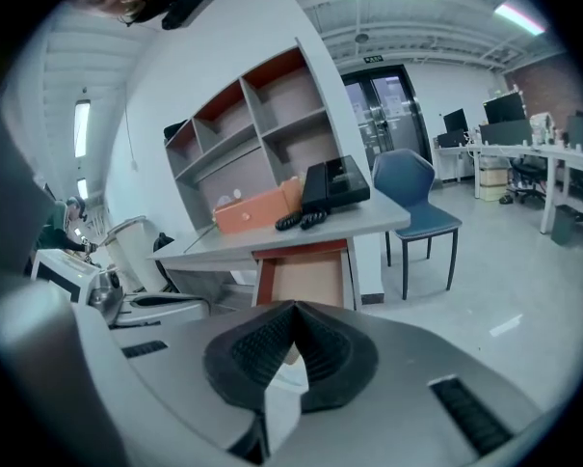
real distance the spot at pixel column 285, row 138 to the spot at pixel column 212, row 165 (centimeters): 47
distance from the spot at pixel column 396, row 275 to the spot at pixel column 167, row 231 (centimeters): 207
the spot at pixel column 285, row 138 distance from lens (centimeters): 55
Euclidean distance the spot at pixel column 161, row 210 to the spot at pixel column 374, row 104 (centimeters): 396
